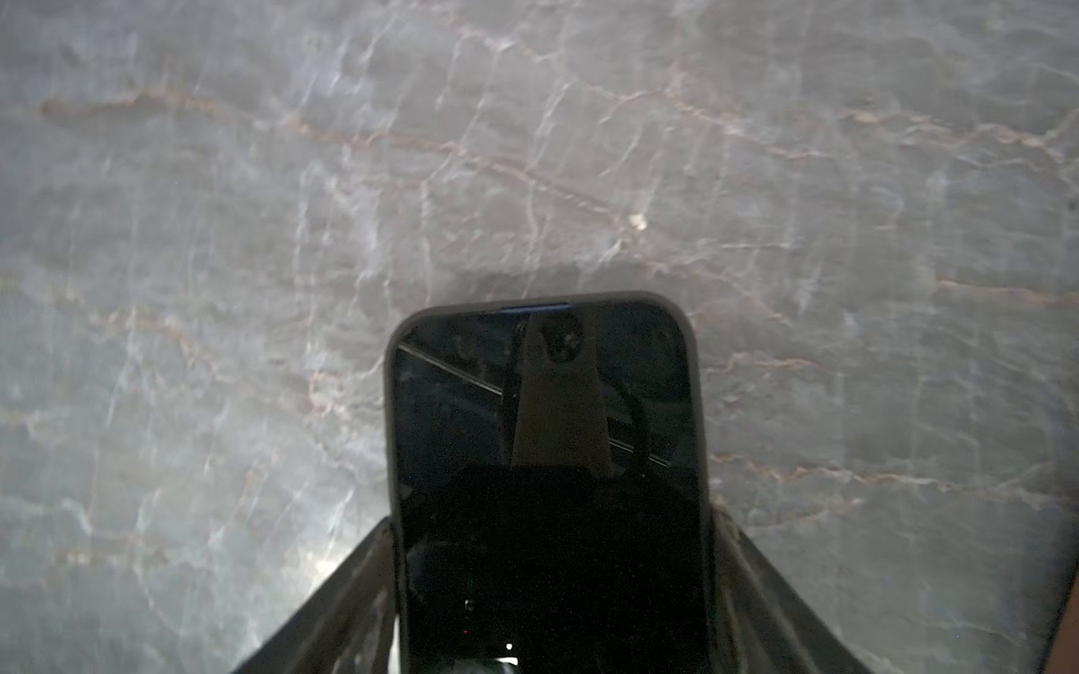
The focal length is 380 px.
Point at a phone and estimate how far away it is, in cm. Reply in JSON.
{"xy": [489, 569], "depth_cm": 8.0}
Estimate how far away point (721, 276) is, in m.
0.089
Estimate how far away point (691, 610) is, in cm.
8.0
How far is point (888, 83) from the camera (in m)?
0.089
